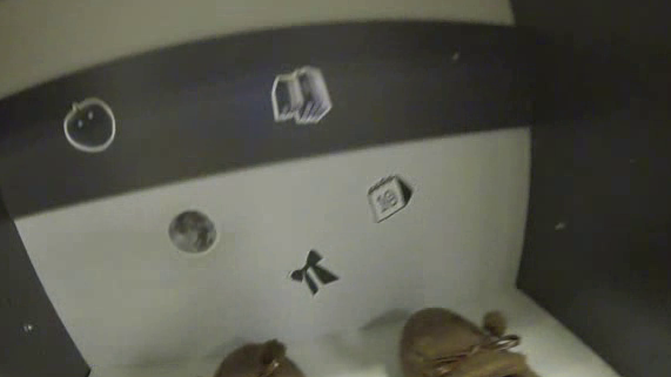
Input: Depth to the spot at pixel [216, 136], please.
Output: 0.269 metres
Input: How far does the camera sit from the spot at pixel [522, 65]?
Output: 0.319 metres
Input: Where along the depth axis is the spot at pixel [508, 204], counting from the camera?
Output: 0.359 metres
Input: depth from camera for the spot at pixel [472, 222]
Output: 0.354 metres
